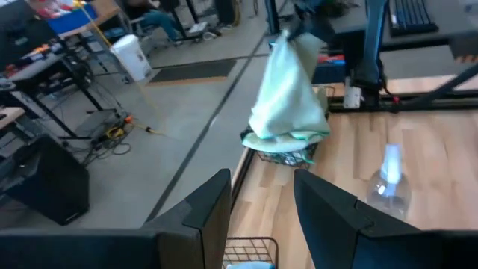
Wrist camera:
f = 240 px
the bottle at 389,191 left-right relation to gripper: right
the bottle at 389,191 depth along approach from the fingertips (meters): 0.273
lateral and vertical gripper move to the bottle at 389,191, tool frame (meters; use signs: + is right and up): (0.253, -0.182)
